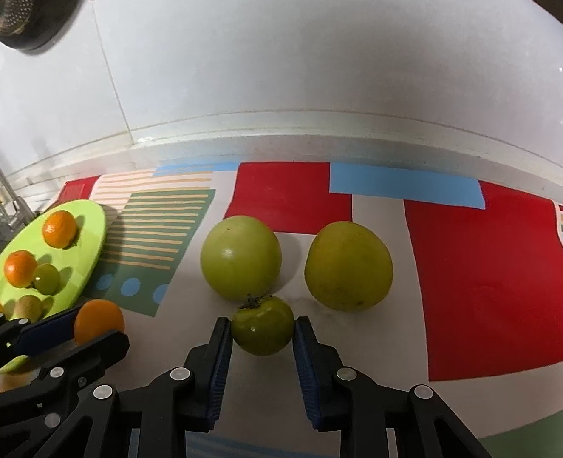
Query: i need the depth for pixel 237,204
1. 0.12 meters 2. 0.22 meters
Result: 2
Query: I need to know which is nearer the camera, pixel 226,445 or pixel 372,135.
1. pixel 372,135 2. pixel 226,445
Result: 2
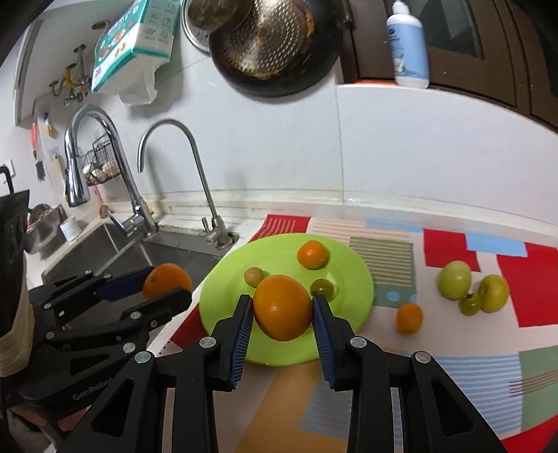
Query: i need the depth for pixel 267,354
1. 0.09 meters 2. 0.19 meters 3. 0.04 meters 4. 0.02 meters
Result: 2
Query: I need to know which is nearer the camera, pixel 349,254 or pixel 202,272.
1. pixel 349,254 2. pixel 202,272
Result: 1
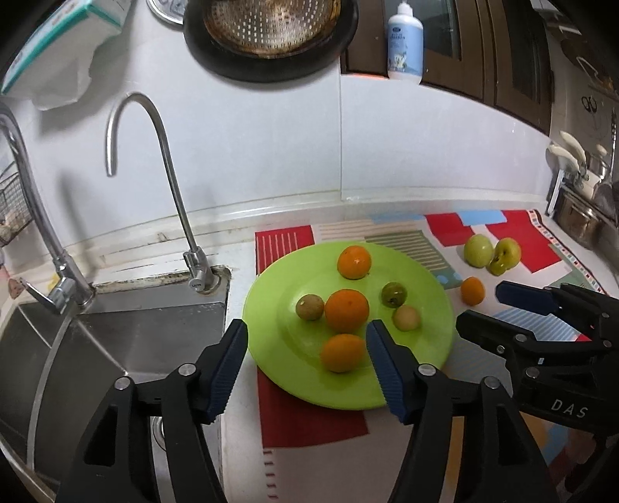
Query: i need the depth for pixel 103,264
1. 0.50 meters 2. 0.73 meters 3. 1.07 meters 4. 0.34 meters
Result: 4
Query: I need to know which is nearer the camera, pixel 402,113 or pixel 325,410.
1. pixel 402,113 2. pixel 325,410
Result: 2
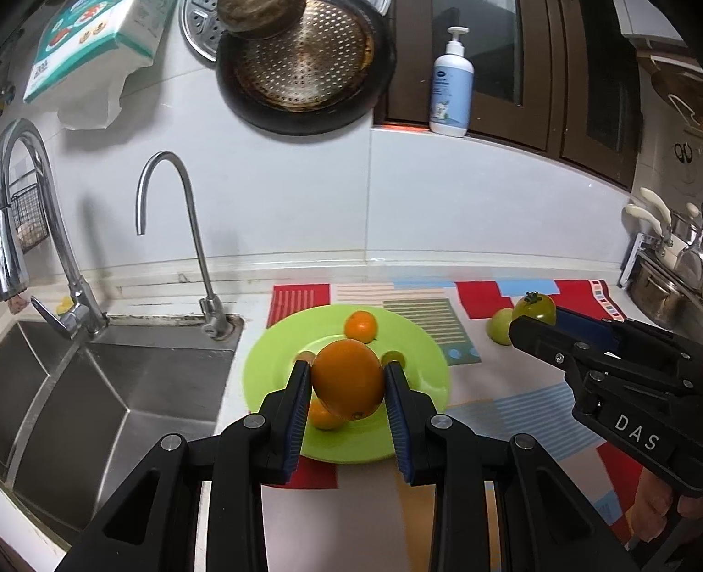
Query: i need the depth for pixel 368,311
1. 0.58 meters 2. 0.37 meters
Result: 2
Query: I need to know which is nearer the camera, pixel 380,305 or pixel 403,521.
1. pixel 403,521 2. pixel 380,305
Result: 1
